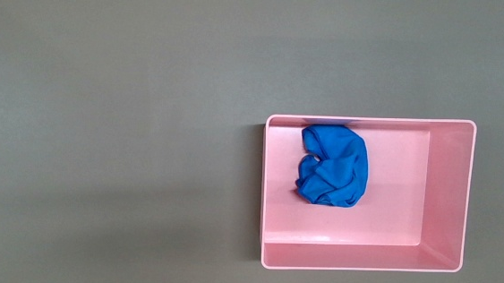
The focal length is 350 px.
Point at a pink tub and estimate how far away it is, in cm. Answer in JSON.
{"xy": [407, 223], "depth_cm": 64.6}
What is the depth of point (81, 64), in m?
0.62
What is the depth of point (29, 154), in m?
0.64
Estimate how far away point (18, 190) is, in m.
0.65
